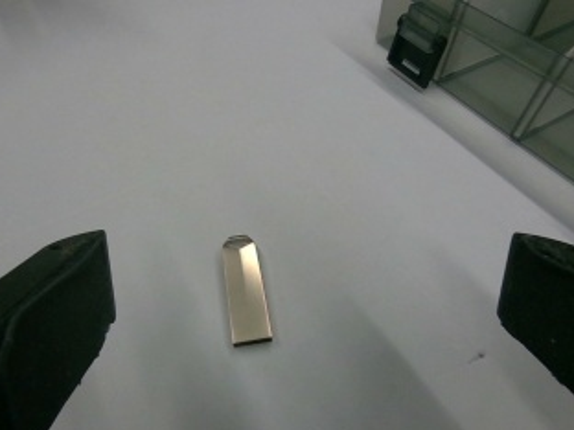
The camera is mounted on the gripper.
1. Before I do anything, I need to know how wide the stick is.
The breadth of the stick is about 12 millimetres.
